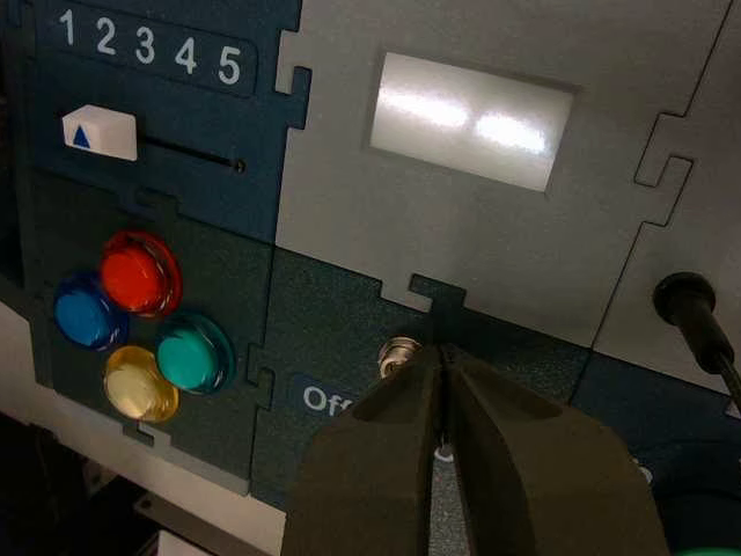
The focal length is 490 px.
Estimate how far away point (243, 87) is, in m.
0.14
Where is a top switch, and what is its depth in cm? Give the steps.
Location: (98, 127)
Endpoints: (96, 153), (106, 109)
Span in pixels = √((106 - 96)² + (153 - 109)²) = 45 px
Actual span ≈ 1.4 cm
Distance = focal length × actual span / span in pixels = 490 × 1.4 / 45 = 15.2 cm
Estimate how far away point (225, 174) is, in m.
0.15
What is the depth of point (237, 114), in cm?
14.4
